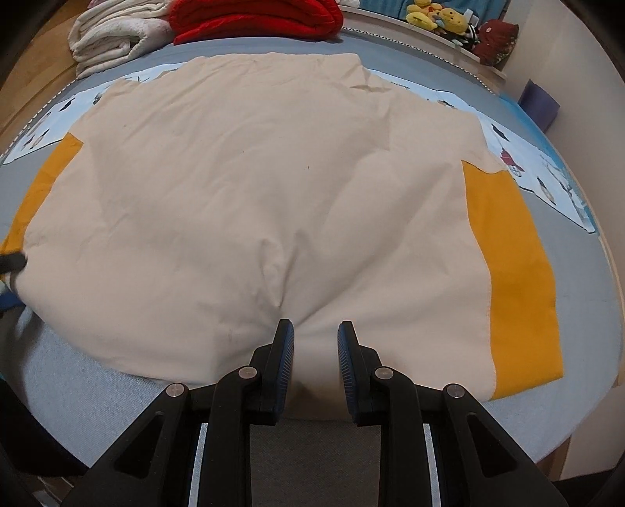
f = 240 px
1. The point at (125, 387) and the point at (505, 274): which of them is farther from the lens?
the point at (505, 274)
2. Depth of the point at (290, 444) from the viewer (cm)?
10.4cm
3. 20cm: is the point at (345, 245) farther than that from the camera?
no
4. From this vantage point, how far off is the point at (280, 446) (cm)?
10.3cm
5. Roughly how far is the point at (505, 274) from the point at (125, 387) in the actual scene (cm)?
28.5cm
